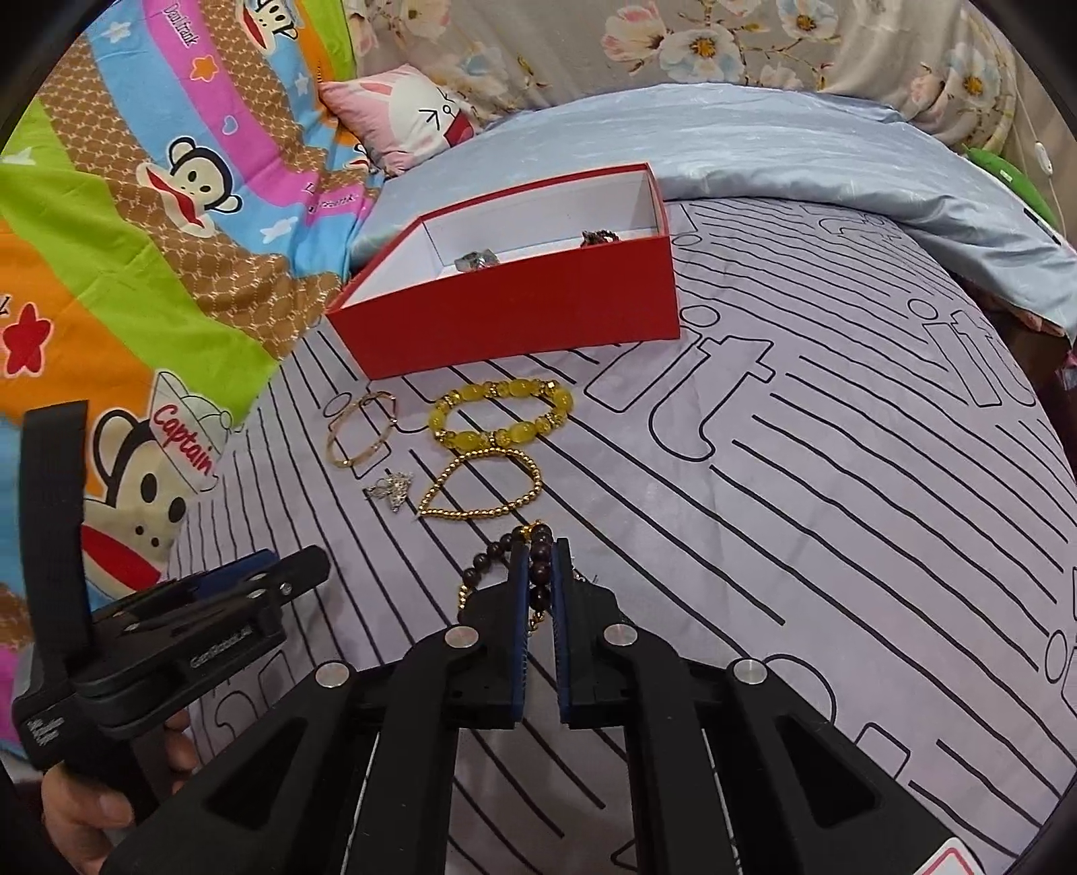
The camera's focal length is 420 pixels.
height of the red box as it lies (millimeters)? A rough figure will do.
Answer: 66 millimetres
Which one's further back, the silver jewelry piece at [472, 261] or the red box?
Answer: The silver jewelry piece
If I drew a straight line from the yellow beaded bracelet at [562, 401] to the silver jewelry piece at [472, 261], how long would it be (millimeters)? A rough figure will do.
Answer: 228 millimetres
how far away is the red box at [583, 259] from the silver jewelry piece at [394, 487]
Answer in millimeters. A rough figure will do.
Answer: 158 millimetres
